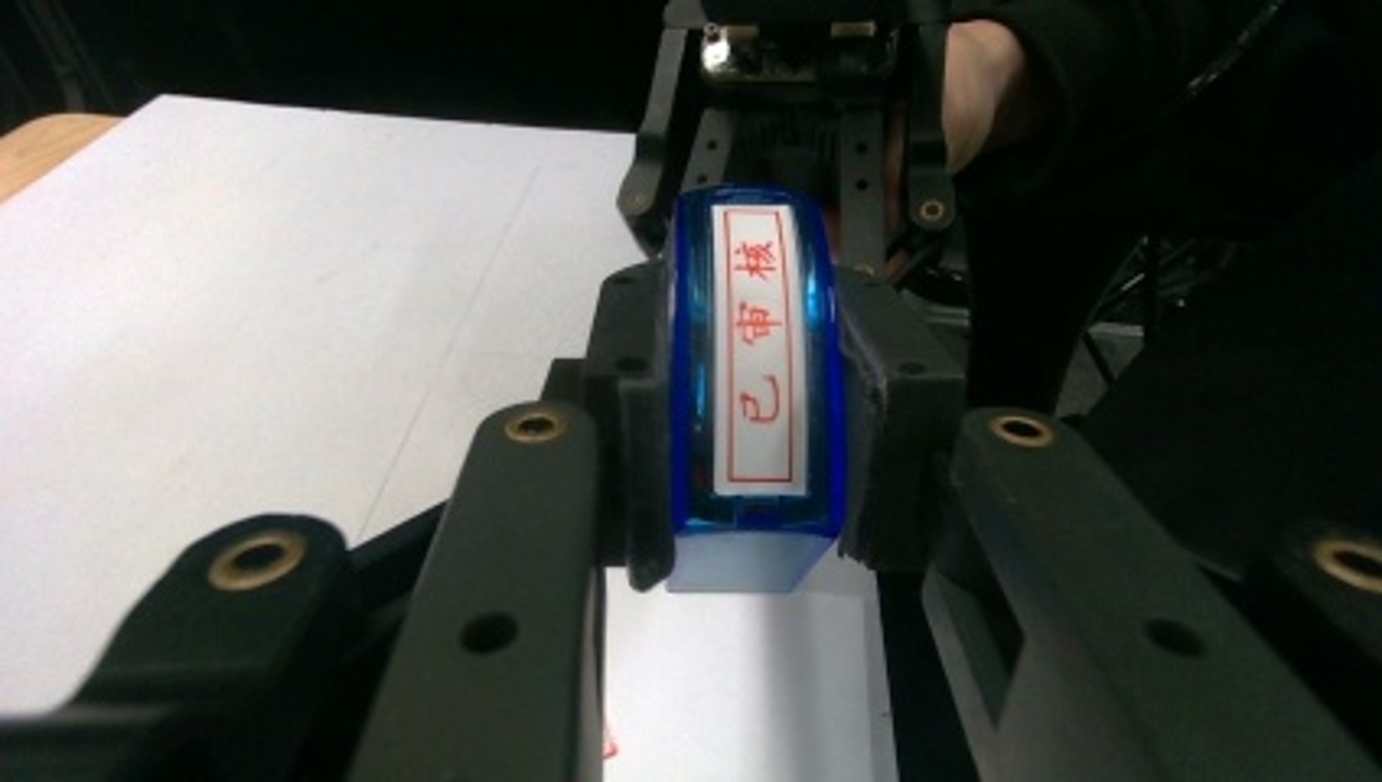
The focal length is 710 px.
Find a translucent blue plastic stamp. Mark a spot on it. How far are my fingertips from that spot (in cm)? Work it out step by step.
Where the fingertips would meet: pixel (721, 360), depth: about 10.8 cm
Translucent blue plastic stamp: pixel (754, 343), depth: about 9.9 cm
Forward = object depth - fingertip depth = 9.9 - 10.8 = -0.9 cm
Right of the fingertips: about 0.4 cm
Down from the fingertips: about -0.2 cm
Total distance = sqrt(forward^2 + right^2 + down^2) = sqrt((-0.9)^2 + 0.4^2 + (-0.2)^2) = 1.0 cm
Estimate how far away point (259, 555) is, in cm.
6.4
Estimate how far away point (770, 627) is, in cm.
25.4
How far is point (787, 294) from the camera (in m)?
0.101
